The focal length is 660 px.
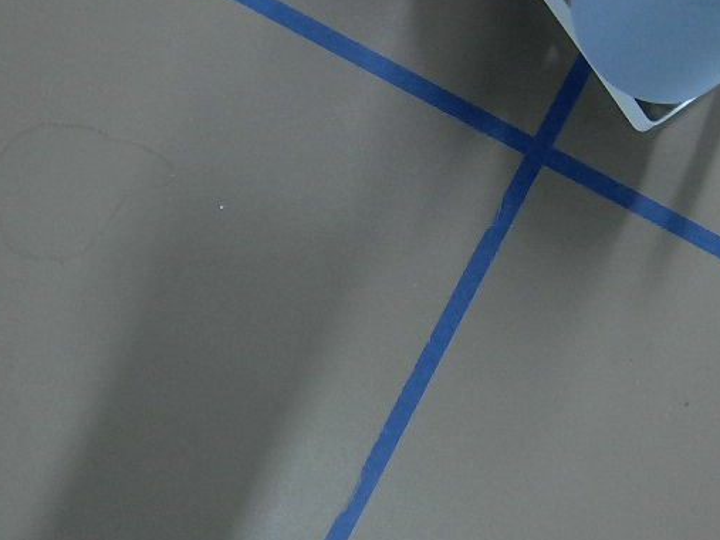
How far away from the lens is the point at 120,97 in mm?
321

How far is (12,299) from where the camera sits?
1.055 ft

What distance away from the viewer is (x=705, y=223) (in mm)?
321

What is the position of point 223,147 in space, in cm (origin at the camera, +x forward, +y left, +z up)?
(32.1, 6.6, 5.9)

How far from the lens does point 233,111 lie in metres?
0.321

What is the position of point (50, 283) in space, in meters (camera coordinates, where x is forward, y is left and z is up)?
(0.322, 0.148, -0.007)

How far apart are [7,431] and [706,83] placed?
34.4 centimetres

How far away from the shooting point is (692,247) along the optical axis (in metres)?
0.321

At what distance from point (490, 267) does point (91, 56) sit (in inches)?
8.57

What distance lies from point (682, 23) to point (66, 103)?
0.886ft

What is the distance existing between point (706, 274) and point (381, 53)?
19.6 centimetres

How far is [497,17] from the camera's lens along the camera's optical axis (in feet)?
1.052

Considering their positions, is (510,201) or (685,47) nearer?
(685,47)

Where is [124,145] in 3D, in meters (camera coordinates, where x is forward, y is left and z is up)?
(0.321, 0.113, 0.060)

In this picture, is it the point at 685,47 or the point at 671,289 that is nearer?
the point at 685,47

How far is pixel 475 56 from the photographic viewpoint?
32.1 cm

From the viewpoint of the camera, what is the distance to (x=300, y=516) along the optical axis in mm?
322

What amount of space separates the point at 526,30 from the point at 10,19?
24.8cm

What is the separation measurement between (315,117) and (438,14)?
78mm

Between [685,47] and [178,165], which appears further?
[178,165]

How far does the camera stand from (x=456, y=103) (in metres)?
0.321
